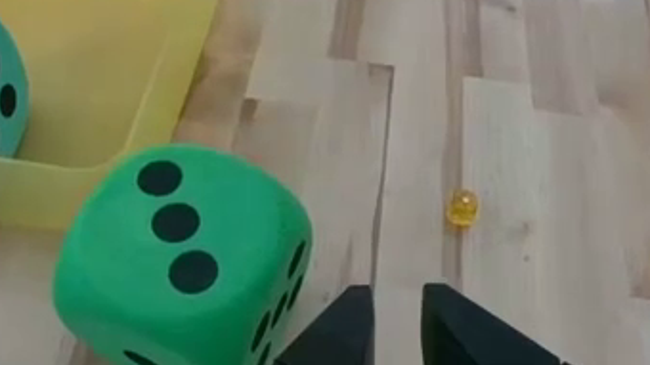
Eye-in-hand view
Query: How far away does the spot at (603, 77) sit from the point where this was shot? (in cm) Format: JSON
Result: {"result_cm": 39.6}
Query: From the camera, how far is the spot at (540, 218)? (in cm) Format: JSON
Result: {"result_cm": 32.8}
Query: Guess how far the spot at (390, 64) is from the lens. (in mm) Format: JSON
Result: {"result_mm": 390}
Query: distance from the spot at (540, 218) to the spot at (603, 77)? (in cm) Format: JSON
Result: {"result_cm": 12.9}
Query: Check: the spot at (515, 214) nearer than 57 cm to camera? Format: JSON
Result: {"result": true}
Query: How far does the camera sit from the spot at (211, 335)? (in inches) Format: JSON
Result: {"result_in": 8.2}
